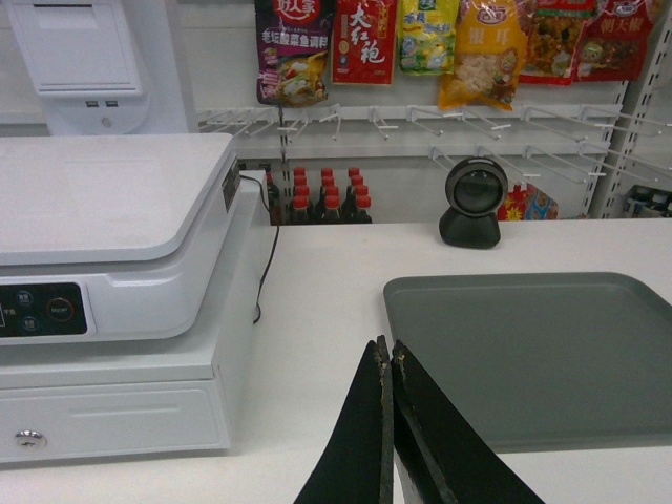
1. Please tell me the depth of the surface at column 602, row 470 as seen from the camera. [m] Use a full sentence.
Along the camera's viewing axis, the surface at column 602, row 470 is 0.344 meters out.
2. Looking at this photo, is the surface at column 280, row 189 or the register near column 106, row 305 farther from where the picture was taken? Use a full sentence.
Of the surface at column 280, row 189 and the register near column 106, row 305, the camera is farther from the surface at column 280, row 189.
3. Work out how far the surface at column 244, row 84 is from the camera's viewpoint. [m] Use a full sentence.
The surface at column 244, row 84 sits 1.006 meters from the camera.
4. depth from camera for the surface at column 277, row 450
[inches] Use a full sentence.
From the viewpoint of this photo, the surface at column 277, row 450 is 13.9 inches away.
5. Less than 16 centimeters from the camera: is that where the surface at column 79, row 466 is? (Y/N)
N.
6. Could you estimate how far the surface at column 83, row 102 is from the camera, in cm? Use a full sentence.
The surface at column 83, row 102 lies at roughly 52.2 centimeters from the camera.
